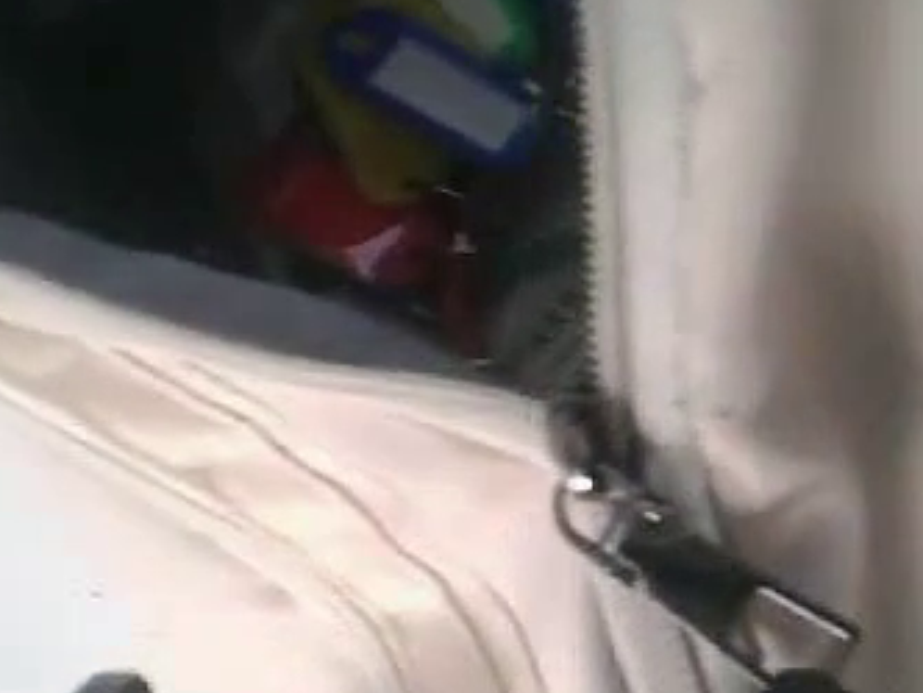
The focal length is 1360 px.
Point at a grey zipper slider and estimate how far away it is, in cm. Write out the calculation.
Pixel: (638, 538)
Edge pixels: (566, 476), (824, 670)
Size in the image = √((824 - 566)² + (670 - 476)²) = 323 px
Physical size ≈ 3.4 cm
Distance = focal length · physical size / size in the image = 1360 · 3.4 / 323 = 14.3 cm
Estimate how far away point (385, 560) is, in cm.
21.3
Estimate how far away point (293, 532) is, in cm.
22.4
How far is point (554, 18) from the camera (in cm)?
26.5
